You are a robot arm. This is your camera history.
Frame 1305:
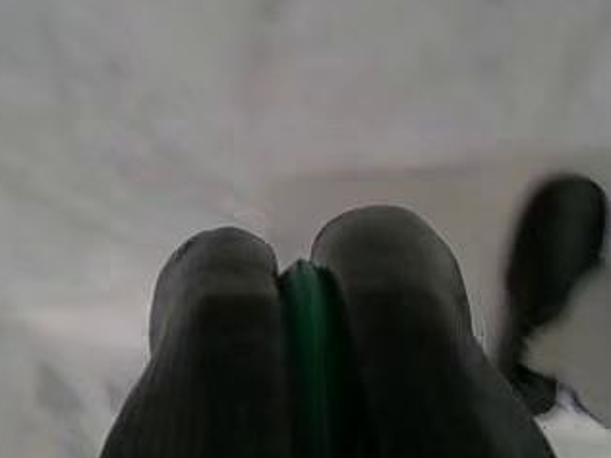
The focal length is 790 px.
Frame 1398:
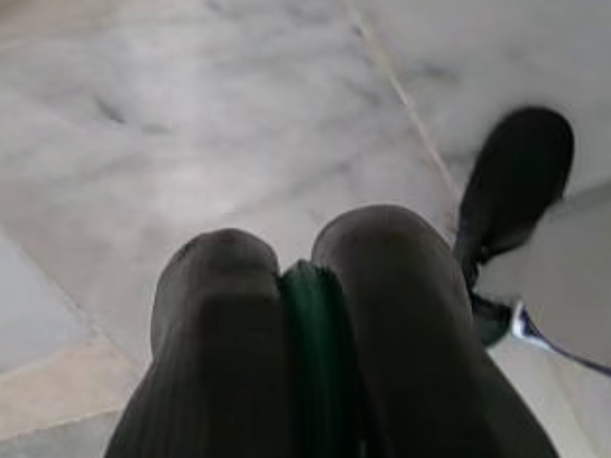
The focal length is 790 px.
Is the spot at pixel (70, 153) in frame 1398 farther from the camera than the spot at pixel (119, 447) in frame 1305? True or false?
true
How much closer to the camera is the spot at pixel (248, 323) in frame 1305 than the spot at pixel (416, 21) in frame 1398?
54.1 centimeters
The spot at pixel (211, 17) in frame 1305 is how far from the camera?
approx. 62.4 centimeters
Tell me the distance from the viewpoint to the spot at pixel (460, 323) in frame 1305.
approx. 7.4 centimeters
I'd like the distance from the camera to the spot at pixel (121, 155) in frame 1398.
approx. 62.4 centimeters
